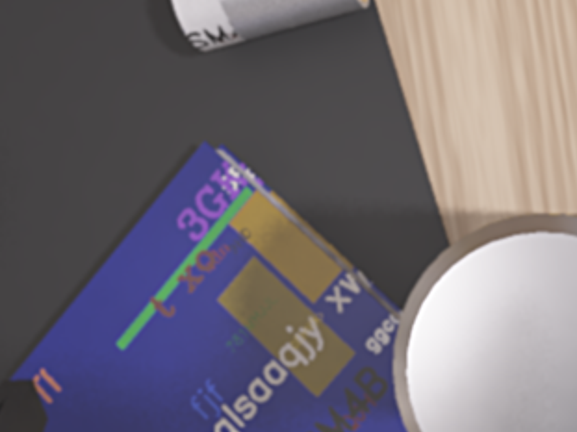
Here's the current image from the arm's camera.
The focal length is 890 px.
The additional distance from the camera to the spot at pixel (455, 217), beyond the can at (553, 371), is 0.130 metres.
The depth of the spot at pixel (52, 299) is 0.359 metres.
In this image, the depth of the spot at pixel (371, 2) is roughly 0.316 metres.
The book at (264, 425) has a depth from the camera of 0.313 metres.
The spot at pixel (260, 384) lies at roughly 0.313 metres from the camera.
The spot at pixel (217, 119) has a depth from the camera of 0.336 metres.
